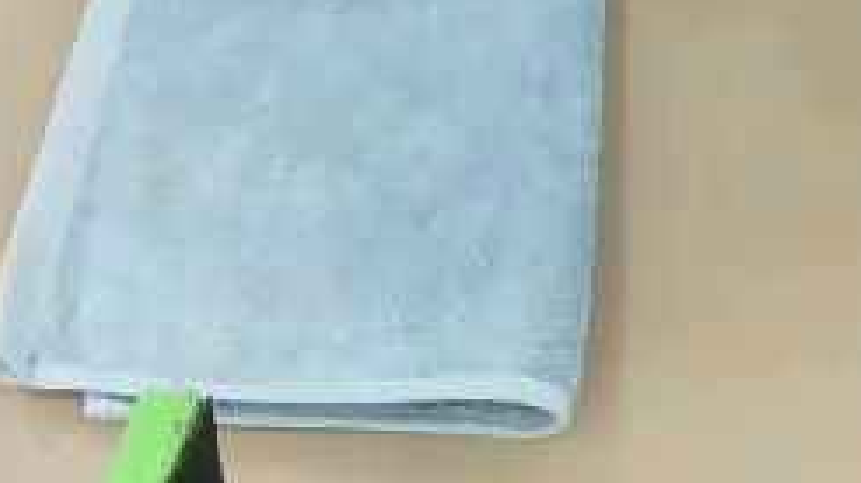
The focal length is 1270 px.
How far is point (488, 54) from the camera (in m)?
0.445
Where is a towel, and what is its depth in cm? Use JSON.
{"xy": [316, 183], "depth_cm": 41.0}
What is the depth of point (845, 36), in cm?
46.3
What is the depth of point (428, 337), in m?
0.380
